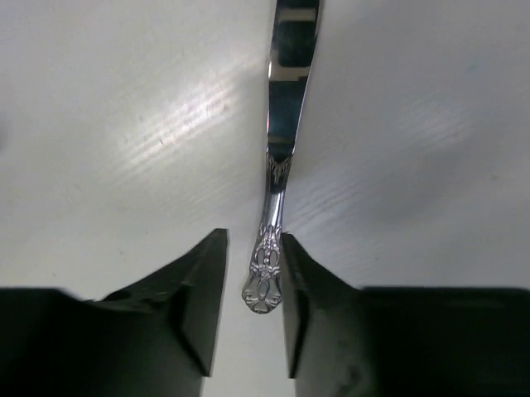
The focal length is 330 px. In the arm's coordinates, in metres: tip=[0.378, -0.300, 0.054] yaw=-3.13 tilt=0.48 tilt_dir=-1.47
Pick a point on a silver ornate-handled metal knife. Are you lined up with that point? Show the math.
Silver ornate-handled metal knife: pixel (295, 29)
Spot straight below the gripper: (257, 203)
Gap right in the image ~ 0.018 m
Gap up in the image ~ 0.088 m
Image right, in the arm's axes = (cos(yaw), sin(yaw)) = (cos(-3.13), sin(-3.13)) = (-1.000, -0.012)
Image up, in the arm's axes = (-sin(yaw), cos(yaw)) = (0.012, -1.000)
Move = gap right * image right + gap up * image up = 0.018 * (-1.000, -0.012) + 0.088 * (0.012, -1.000) = (-0.017, -0.088) m
Goal = tip + move = (0.378, -0.300) + (-0.017, -0.088) = (0.361, -0.388) m
Length of the move = sqrt((-0.017)**2 + (-0.088)**2) = 0.090 m
Lined up (within 0.02 m)? 0.090 >= 0.02, so no
